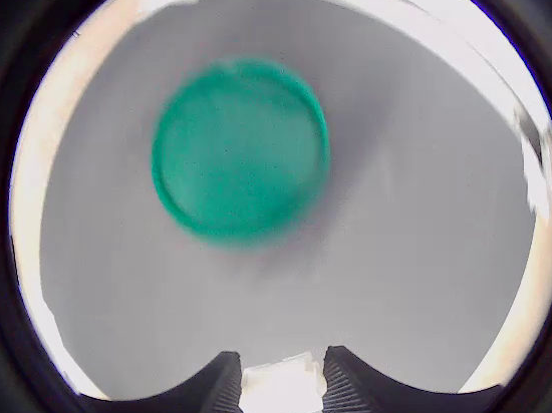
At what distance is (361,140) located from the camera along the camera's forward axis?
0.128 metres

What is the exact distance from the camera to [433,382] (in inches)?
4.58

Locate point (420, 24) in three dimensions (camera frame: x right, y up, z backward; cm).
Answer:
(11.9, 15.9, -14.6)

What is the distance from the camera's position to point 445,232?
0.123 m

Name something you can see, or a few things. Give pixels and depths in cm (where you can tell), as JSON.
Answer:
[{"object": "lid", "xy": [241, 150], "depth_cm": 12.8}, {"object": "pale block", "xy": [280, 391]}]

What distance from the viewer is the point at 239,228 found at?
0.126 metres

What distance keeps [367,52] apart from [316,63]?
3.3 cm

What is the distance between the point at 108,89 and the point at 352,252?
0.631 ft

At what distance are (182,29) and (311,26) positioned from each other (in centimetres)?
8.9

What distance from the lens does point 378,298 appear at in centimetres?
12.4

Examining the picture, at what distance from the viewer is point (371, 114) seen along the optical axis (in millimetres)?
128

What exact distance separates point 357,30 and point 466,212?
4.97 inches

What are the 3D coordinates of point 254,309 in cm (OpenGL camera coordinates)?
(-1.1, -4.9, -12.7)

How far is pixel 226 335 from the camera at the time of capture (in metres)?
0.127

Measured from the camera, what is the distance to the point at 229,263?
0.129m
